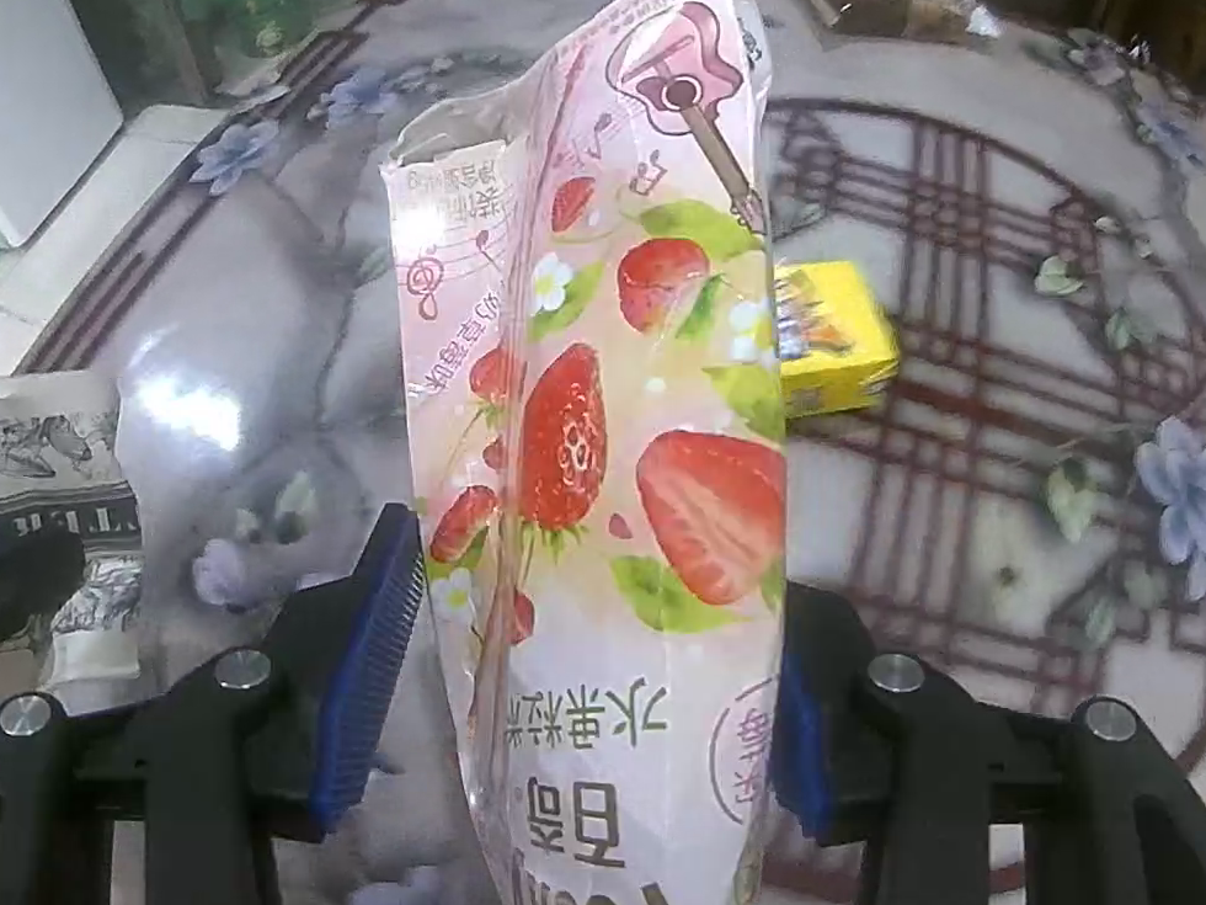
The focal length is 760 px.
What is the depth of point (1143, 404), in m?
0.304
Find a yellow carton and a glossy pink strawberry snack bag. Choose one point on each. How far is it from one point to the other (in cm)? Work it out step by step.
Yellow carton: pixel (834, 336), depth: about 28.9 cm
Glossy pink strawberry snack bag: pixel (581, 253), depth: about 10.0 cm
Gap across the image: about 10.5 cm
Depth gap = 28.9 - 10.0 = 18.9 cm
Straight-line distance = sqrt(gap across the image^2 + depth gap^2) = sqrt(10.5^2 + 18.9^2) = 21.6 cm
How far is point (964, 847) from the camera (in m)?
0.050
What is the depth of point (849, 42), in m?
0.484
